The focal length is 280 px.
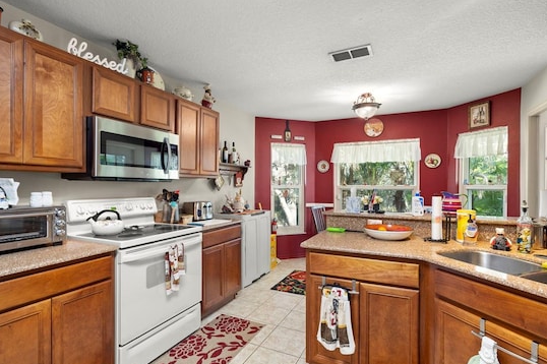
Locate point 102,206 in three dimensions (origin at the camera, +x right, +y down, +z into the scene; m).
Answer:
(-1.43, 0.21, 2.39)

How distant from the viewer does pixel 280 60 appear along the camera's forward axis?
2.69 m

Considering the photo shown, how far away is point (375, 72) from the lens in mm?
2965

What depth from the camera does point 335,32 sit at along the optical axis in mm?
2181

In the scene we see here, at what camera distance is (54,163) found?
73.1 inches

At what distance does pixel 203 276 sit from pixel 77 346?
1.17m

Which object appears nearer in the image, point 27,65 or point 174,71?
point 27,65

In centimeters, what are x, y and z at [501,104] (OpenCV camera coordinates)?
(290, -98, 360)

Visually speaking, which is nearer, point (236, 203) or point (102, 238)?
point (102, 238)

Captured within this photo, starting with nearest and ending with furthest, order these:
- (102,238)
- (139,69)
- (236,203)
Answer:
(102,238) → (139,69) → (236,203)

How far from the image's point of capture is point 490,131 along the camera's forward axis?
3743 millimetres

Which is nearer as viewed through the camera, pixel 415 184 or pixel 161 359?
pixel 161 359

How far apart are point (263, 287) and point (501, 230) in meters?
2.62

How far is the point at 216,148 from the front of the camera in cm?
347

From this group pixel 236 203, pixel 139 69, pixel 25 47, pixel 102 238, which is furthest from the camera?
pixel 236 203

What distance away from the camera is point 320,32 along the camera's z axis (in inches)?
86.0

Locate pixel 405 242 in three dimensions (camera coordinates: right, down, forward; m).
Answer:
(0.94, 0.43, 2.02)

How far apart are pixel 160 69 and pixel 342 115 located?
2.98 metres

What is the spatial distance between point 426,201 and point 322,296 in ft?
11.5

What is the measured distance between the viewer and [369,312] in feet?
5.72

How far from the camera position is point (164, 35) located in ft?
7.48

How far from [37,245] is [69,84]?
41.6 inches

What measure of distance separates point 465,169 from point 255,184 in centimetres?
318
